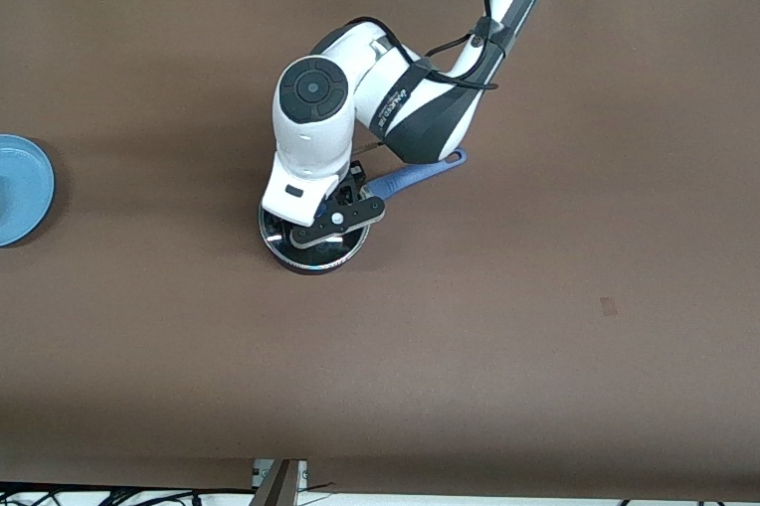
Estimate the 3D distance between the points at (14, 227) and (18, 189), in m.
0.065
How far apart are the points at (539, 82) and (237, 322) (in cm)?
68.1
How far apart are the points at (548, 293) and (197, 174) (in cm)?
61.1
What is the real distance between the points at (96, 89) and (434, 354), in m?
0.736
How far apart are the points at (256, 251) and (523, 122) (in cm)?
52.3
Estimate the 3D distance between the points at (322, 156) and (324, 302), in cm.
42.6
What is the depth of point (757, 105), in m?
1.160
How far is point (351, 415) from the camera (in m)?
0.991
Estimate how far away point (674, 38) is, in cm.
119.9
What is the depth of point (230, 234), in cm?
108.2
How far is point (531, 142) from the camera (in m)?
1.132
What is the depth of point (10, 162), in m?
1.115
